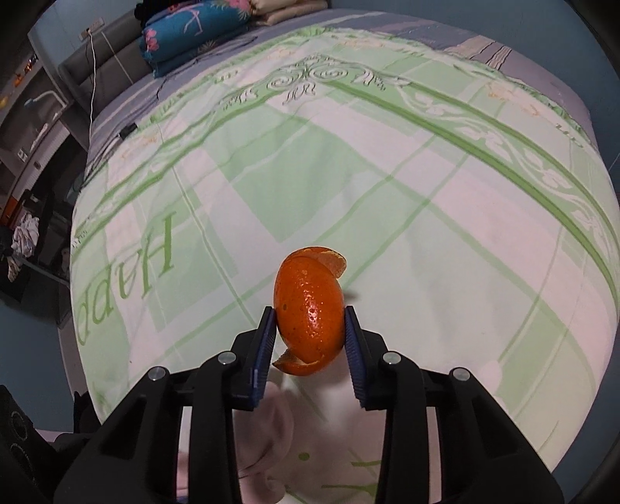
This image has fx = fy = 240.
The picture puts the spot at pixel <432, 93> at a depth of twenty-five centimetres.
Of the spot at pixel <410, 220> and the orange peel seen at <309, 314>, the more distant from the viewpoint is the spot at pixel <410, 220>.
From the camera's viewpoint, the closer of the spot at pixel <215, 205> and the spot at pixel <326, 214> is the spot at pixel <326, 214>.
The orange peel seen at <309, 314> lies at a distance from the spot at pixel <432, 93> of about thirty-four centimetres.
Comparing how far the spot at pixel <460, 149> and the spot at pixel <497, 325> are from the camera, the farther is the spot at pixel <460, 149>.
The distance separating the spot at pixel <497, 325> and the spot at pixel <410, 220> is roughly eleven centimetres.
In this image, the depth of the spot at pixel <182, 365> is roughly sixteen centimetres.
